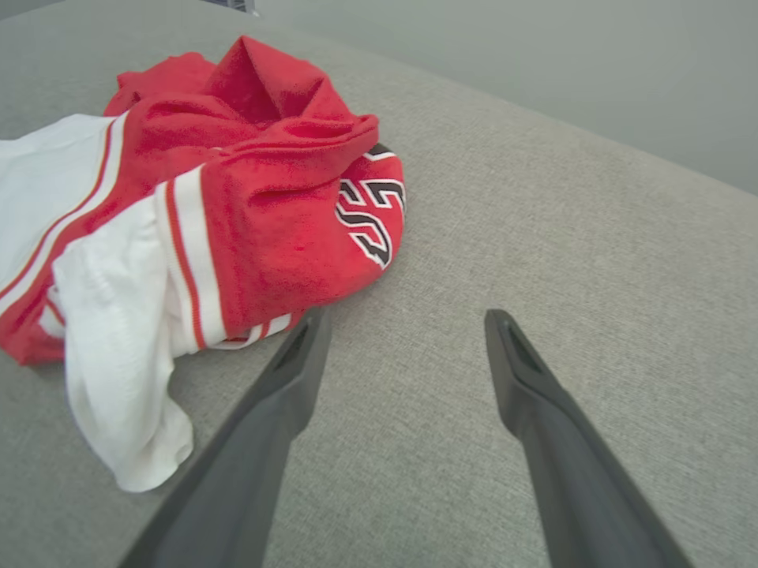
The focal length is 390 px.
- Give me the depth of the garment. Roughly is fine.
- approx. 147 millimetres
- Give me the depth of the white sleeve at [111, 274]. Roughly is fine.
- approx. 143 millimetres
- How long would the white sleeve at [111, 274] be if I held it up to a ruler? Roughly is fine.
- approx. 105 millimetres
